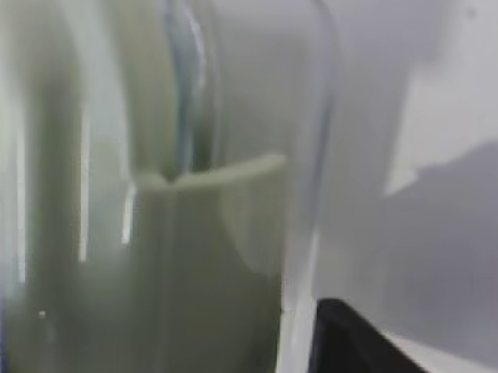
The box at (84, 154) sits 2 inches from the gripper's fingertips.
